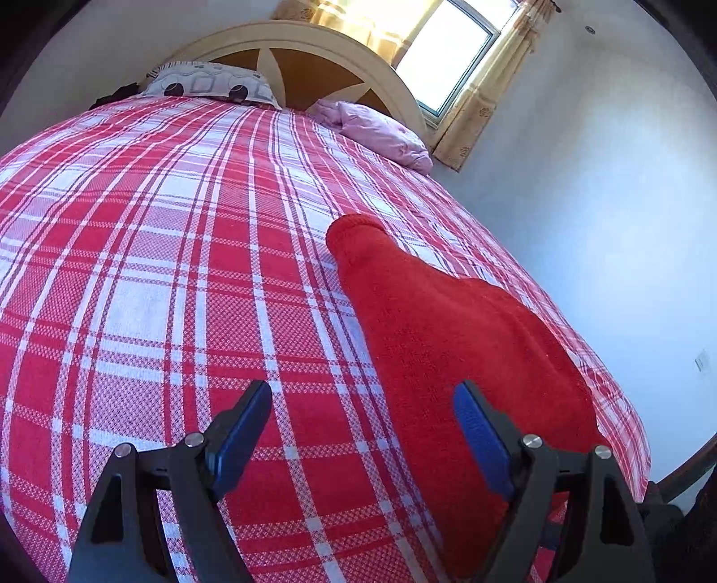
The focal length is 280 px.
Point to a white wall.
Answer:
(605,202)

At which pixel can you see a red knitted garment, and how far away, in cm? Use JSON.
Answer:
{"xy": [448, 341], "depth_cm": 15.8}

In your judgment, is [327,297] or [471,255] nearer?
[327,297]

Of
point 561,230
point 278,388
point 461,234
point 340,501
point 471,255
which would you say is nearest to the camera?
point 340,501

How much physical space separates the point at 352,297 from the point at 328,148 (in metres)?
0.668

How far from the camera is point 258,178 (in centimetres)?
31.3

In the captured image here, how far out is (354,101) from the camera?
1245 mm

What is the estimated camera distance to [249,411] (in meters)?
0.088

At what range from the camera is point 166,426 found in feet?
0.317

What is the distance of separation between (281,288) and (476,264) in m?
0.398

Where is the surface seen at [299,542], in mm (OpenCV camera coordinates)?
(-27, 103, 87)

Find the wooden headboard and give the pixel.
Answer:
(314, 58)

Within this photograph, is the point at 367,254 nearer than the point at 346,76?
Yes

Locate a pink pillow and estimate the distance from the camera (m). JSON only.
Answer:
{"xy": [377, 130], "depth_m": 1.014}

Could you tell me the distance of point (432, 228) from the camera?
54.1 centimetres

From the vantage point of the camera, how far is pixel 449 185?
1826 mm

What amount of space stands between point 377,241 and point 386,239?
0.40 inches

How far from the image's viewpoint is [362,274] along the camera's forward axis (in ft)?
0.691

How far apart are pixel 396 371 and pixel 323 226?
199mm

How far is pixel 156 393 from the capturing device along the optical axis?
0.104 m

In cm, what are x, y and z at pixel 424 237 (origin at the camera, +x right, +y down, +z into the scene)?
(10.7, -12.1, 45.1)

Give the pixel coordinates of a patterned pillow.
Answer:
(211,83)
